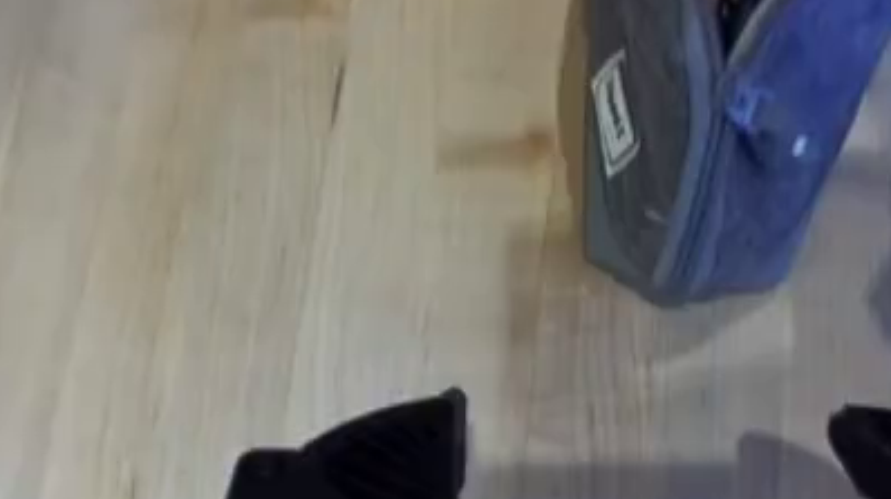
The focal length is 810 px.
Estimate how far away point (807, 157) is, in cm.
26.5
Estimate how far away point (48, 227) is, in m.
0.335
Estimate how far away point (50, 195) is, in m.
0.338
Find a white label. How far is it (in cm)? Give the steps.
Location: (612, 104)
Opposite edges: (606, 61), (624, 170)
Span in pixels = √((624 - 606)² + (170 - 61)²) = 110 px
True span ≈ 3.9 cm
Distance from the camera = focal length · true span / span in pixels = 810 · 3.9 / 110 = 28.7 cm
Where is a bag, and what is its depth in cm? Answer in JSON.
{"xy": [715, 119], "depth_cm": 23.7}
